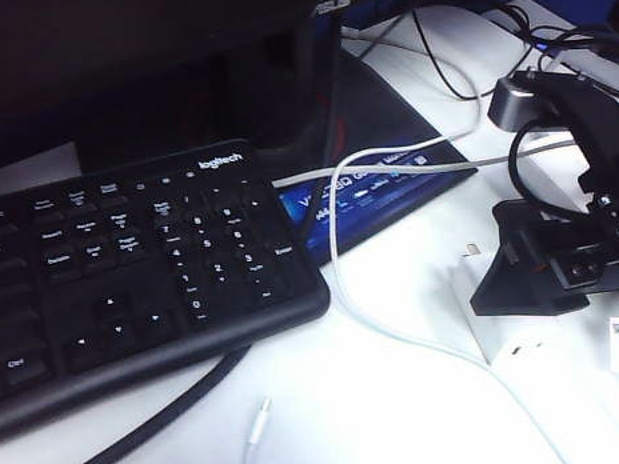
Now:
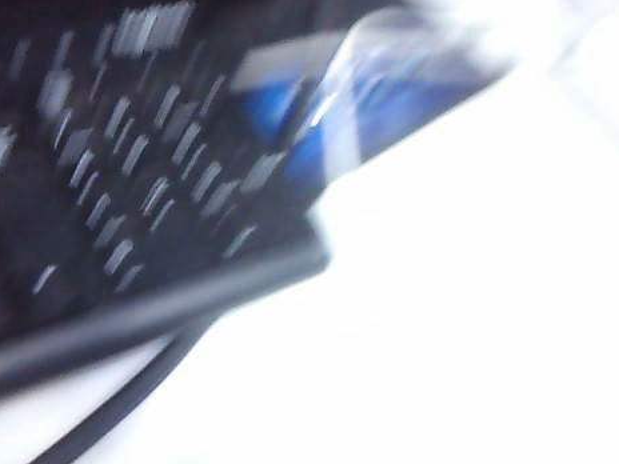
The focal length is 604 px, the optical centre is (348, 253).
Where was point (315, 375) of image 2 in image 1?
[311, 381]
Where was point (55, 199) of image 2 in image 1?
[159, 276]
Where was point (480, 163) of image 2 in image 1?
[433, 246]
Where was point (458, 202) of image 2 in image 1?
[415, 272]
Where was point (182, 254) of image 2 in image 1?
[230, 306]
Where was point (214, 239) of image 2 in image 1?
[249, 297]
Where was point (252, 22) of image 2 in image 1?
[278, 162]
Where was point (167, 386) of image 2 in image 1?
[221, 385]
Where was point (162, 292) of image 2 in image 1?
[218, 328]
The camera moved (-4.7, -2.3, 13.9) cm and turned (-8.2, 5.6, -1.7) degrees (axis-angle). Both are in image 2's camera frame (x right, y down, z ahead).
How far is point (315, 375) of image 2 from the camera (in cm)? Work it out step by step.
Match in image 1: (311, 381)
Lens distortion: small
With the camera's turn undone = (311, 381) rotated by (8.2, -5.6, 1.7) degrees = (250, 292)
Shift in y = 292 − 375 = -83 px
Pixels from centre = 292 − 253 = 39 px
Depth = (focal length × move down − pixels from centre × move ahead) / shift = (604 × (-2.3) − 39 × 13.9) / (-83) = (-1389.2 − 542.1) / (-83) = -1931.3 / (-83) = 23.3 cm
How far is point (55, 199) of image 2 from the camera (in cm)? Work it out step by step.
Match in image 1: (159, 276)
Lens distortion: small
With the camera's turn undone = (159, 276) rotated by (8.2, -5.6, 1.7) degrees = (91, 182)
Shift in x = 91 − 55 = 36 px
Pixels from centre = 91 − 348 = -257 px
Depth = (focal length × move right − pixels from centre × move ahead) / shift = (604 × (-4.7) − (-257) × 13.9) / 36 = (-2838.8 − (-3572.3)) / 36 = 733.5 / 36 = 20.4 cm
